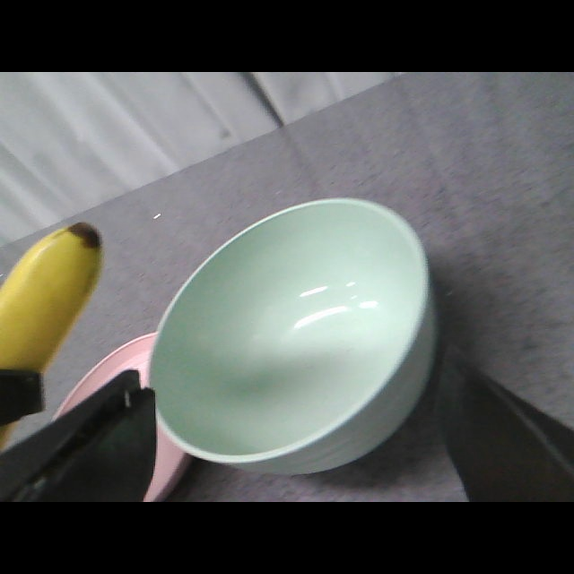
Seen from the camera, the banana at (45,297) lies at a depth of 8 inches.
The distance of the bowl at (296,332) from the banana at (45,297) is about 8 inches.
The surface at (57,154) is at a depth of 33 inches.
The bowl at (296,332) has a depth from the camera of 14 inches.
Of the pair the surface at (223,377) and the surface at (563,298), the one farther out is the surface at (223,377).
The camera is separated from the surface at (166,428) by 10 inches.
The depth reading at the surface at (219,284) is 14 inches.
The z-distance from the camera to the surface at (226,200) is 25 inches.
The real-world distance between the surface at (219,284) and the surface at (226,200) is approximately 12 inches.
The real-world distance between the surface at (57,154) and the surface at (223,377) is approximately 28 inches.
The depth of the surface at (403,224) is 11 inches.
